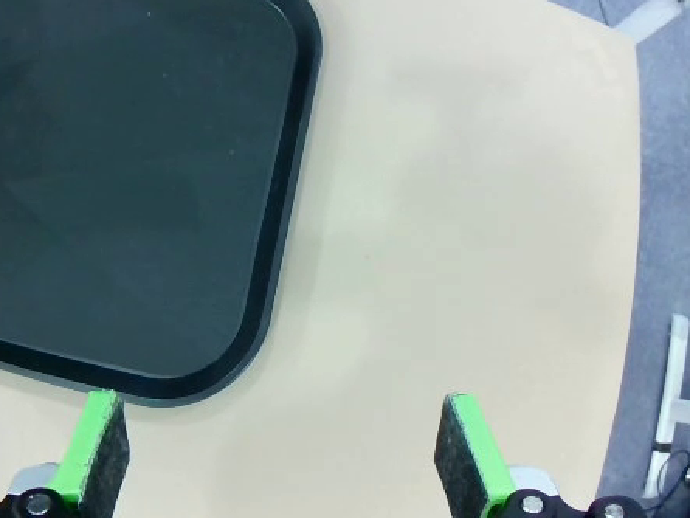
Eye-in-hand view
Query: How much distance separates the camera from the tray near x=103, y=162 in cm? No need to be exact.
Result: 29 cm
Query: Is the spot at x=143, y=456 in excess of 10 cm from the lens? (yes/no)
Result: yes
Query: Which of these two is further from the camera: the spot at x=676, y=245, the spot at x=628, y=90?
Result: the spot at x=676, y=245
Query: How far is the tray near x=103, y=162 from the spot at x=628, y=90 in cm? No need to be exact.
Result: 37 cm
Query: From the camera, how far is the spot at x=307, y=109 in cm? No need to be exact.
Result: 31 cm
Query: nearer the camera? the spot at x=684, y=36 or the spot at x=622, y=104
Result: the spot at x=622, y=104
